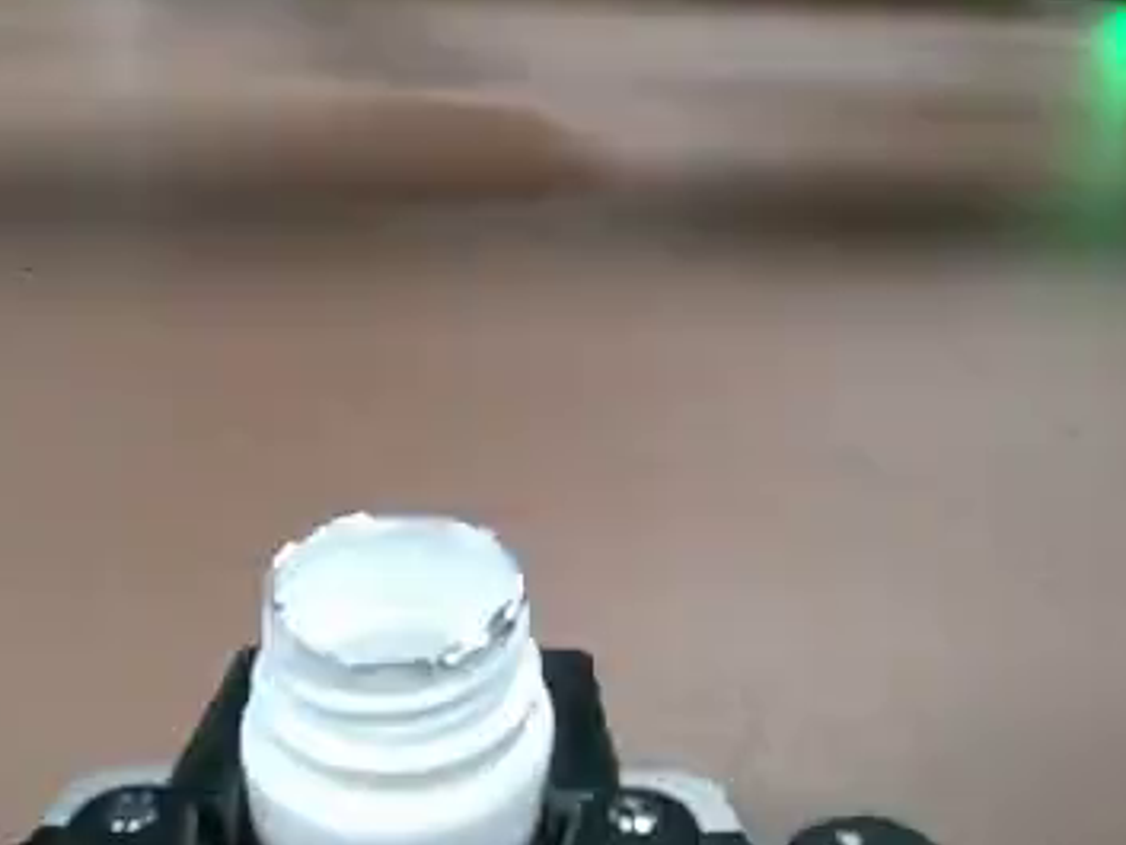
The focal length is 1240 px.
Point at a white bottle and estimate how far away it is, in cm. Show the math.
Pixel: (397, 805)
Opposite edges: (247, 786), (547, 786)
Size in the image = 547 - 247 = 300 px
Physical size ≈ 2.9 cm
Distance = focal length × physical size / size in the image = 1240 × 2.9 / 300 = 12.0 cm
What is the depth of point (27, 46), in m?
0.656
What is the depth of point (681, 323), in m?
0.335
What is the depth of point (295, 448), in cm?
26.4
